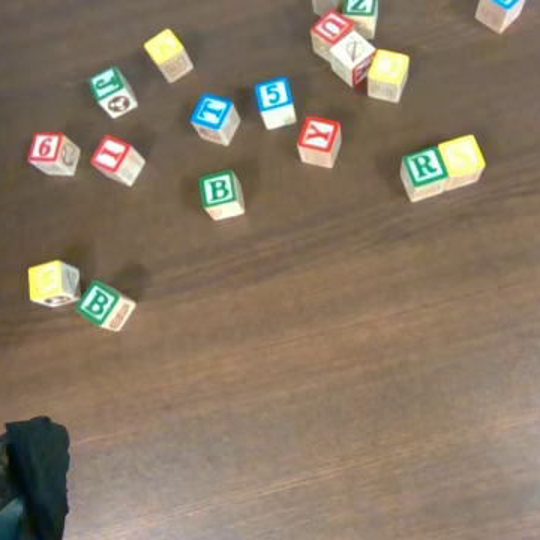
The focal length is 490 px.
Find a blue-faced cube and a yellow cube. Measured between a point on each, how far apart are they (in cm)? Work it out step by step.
Blue-faced cube: at (213, 114), depth: about 43.8 cm
Yellow cube: at (54, 276), depth: about 41.6 cm
Difference across the image: about 19.7 cm
Depth difference = 43.8 - 41.6 = 2.2 cm
Distance = sqrt(difference across the image^2 + depth difference^2) = sqrt(19.7^2 + 2.2^2) = 19.8 cm
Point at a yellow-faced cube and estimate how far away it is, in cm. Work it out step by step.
Position in the image: (464, 162)
Edges: (456, 138), (467, 183)
Size in pixels = sqrt((467 - 456)^2 + (183 - 138)^2) = 46 px
Physical size: about 3.8 cm
Distance from the camera = focal length * physical size / size in pixels = 490 * 3.8 / 46 = 40.5 cm
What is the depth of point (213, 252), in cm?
43.7
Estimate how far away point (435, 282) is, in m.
0.404
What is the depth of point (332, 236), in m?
0.426
